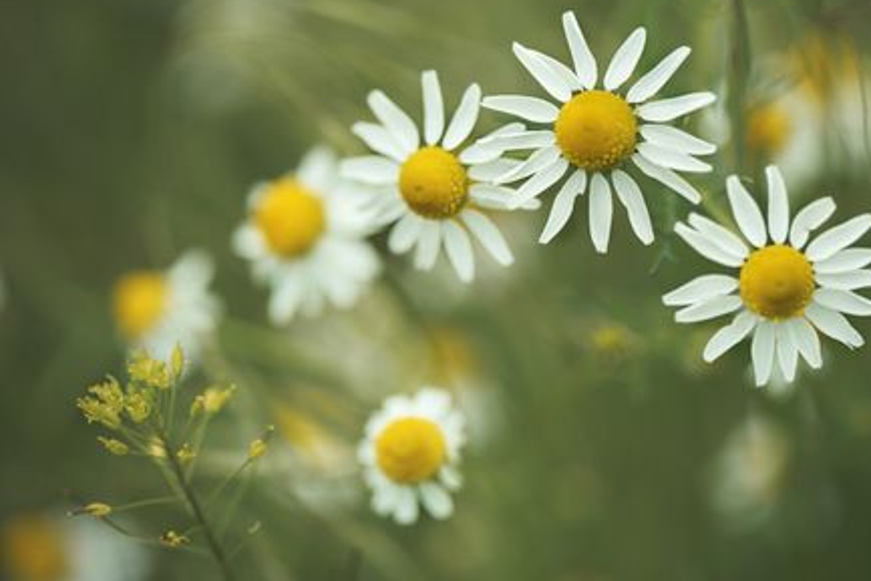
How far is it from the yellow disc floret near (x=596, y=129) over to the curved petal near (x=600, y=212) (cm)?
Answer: About 0.9 cm.
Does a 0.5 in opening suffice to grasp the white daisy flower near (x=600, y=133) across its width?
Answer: No
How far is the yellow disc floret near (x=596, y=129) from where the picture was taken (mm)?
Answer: Maybe 185 mm.
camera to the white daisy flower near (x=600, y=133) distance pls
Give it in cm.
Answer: 18.5 cm.
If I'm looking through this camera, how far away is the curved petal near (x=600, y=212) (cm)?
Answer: Approximately 18.7 cm.
